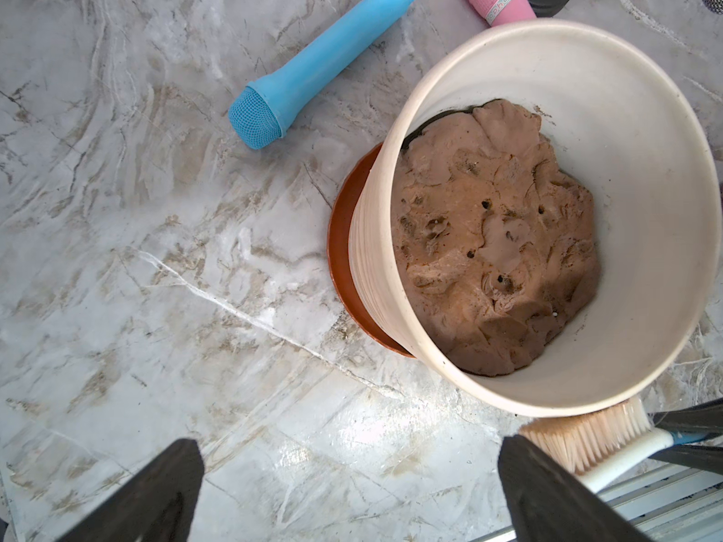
(1) How far above or below the gripper's pointing line is the terracotta saucer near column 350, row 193 in the wrist camera image?
Solution: Up: 0.9 inches
(2) How far does the hand need to go straight ahead to be even with the terracotta saucer?
Solution: 9.8 inches
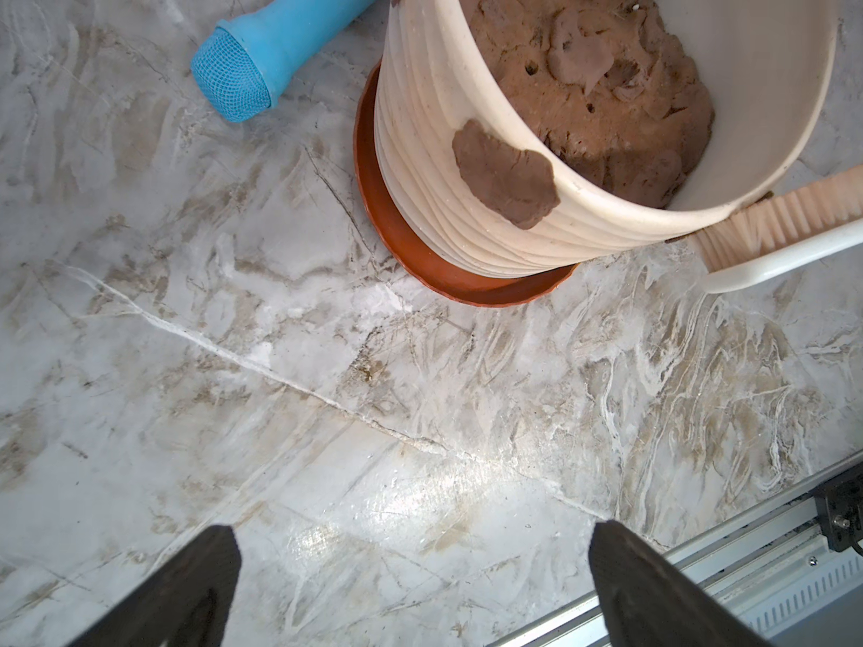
(3) How far above or below the gripper's pointing line is the blue toy microphone in the wrist camera image?
Solution: Up: 5.4 inches
(4) How far does the hand need to go straight ahead to be even with the white brush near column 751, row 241?
Solution: 3.6 inches
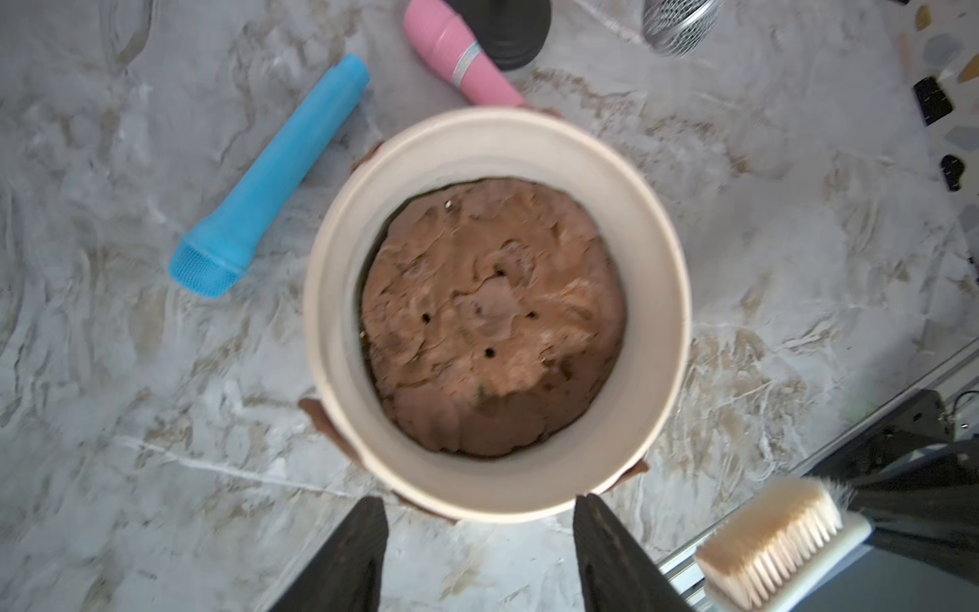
(5) How far above or below the gripper's pointing line is the white brush in the wrist camera image?
Solution: Down: 3.5 inches
(6) How far does the hand need to go straight ahead to be even with the white brush?
Solution: 1.9 inches
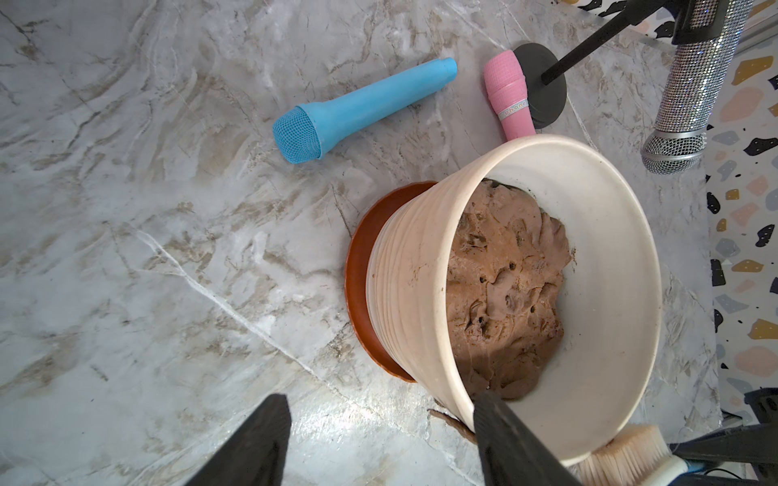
(7) How far does the hand need to go straight ahead to be even with the terracotta saucer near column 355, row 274?
Solution: 7.4 inches
